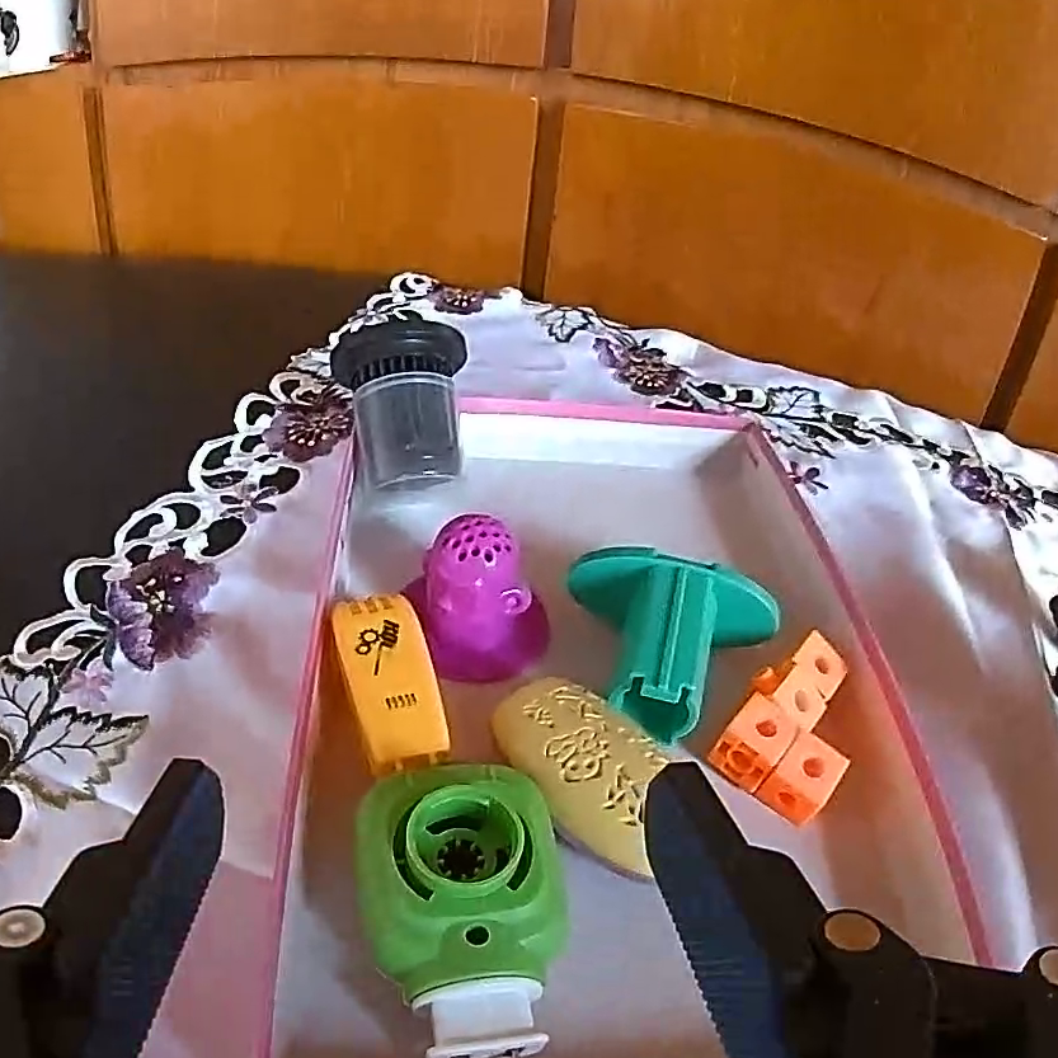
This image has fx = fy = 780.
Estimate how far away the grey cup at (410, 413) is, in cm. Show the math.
Real size ≈ 7.1 cm
Endpoints: (392, 319), (424, 487)
Apparent size = √((424 - 392)² + (487 - 319)²) = 171 px
Depth = focal length · real size / apparent size = 780 · 7.1 / 171 = 32.4 cm
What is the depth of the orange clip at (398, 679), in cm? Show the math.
Real size ≈ 2.6 cm
Endpoints: (346, 694), (434, 669)
Apparent size = √((434 - 346)² + (694 - 669)²) = 91 px
Depth = focal length · real size / apparent size = 780 · 2.6 / 91 = 22.3 cm
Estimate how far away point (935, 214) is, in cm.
41.7
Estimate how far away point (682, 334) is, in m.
0.541
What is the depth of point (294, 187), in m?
0.554
